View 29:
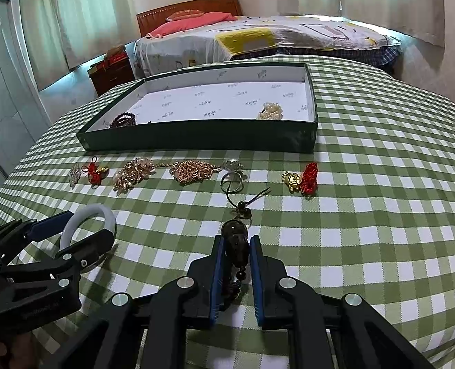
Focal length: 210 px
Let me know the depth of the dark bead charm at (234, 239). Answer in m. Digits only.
0.119
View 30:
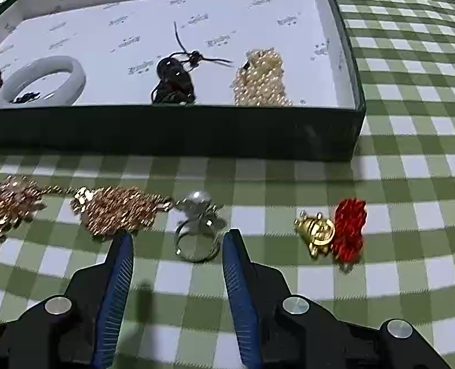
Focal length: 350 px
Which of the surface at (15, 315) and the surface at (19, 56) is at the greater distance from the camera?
surface at (19, 56)
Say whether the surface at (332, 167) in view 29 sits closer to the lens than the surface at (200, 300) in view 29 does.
no
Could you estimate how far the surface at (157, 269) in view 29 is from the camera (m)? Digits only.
0.137
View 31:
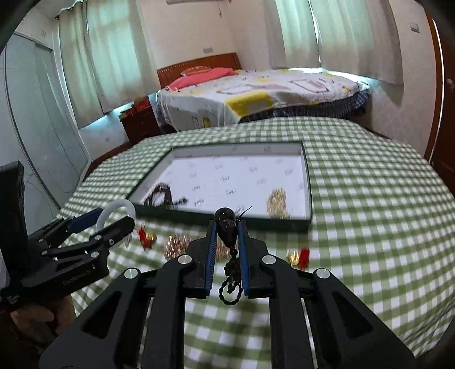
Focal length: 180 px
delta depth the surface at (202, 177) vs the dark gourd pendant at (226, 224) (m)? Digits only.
0.252
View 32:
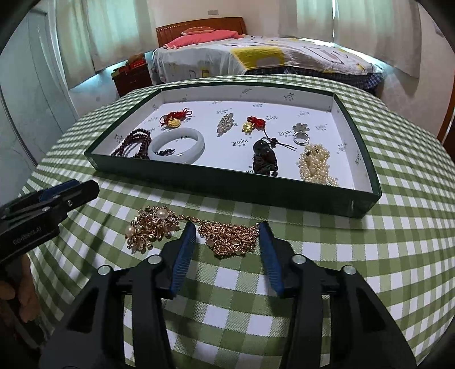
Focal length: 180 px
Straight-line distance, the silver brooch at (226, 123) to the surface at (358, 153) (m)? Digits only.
0.168
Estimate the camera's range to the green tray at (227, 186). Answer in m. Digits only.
0.138
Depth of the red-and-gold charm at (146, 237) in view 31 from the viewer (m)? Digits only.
0.260
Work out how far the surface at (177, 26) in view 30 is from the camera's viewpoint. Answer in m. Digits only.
0.261
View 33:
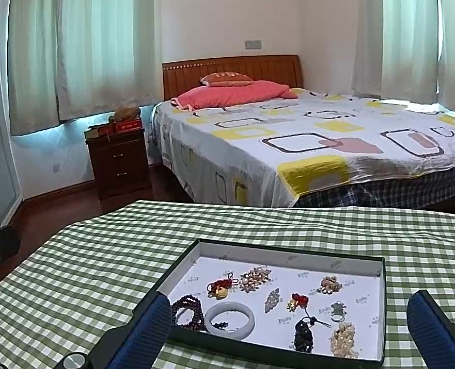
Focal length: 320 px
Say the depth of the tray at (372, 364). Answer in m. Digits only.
0.278
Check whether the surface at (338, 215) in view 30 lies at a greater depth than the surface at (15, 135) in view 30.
no
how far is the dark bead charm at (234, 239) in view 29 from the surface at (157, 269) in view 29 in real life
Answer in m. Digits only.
0.063
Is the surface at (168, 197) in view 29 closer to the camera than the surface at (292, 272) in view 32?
no
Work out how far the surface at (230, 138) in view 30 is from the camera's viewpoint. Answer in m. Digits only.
0.163
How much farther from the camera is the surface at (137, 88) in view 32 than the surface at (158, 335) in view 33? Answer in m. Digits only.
1.623
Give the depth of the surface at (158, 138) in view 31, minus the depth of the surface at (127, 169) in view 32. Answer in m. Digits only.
0.570
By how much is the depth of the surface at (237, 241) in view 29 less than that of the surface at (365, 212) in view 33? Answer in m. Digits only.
0.582
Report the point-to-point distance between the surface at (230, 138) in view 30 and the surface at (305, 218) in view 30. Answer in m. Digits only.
0.051
